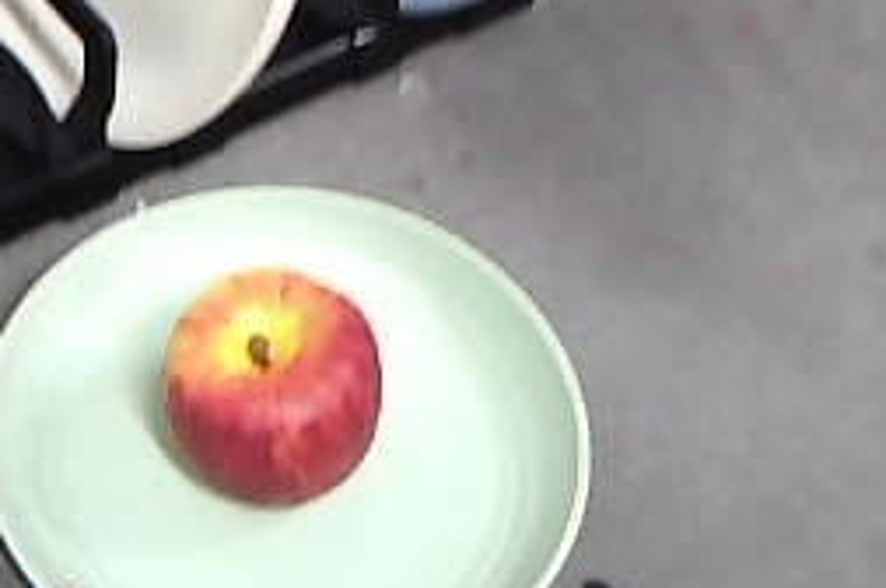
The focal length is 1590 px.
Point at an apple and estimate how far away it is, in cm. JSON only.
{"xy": [267, 383], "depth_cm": 48.1}
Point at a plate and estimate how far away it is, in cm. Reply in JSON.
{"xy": [450, 533], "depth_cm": 52.3}
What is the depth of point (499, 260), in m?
0.603
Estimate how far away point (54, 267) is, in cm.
54.7
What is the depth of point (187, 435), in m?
0.492
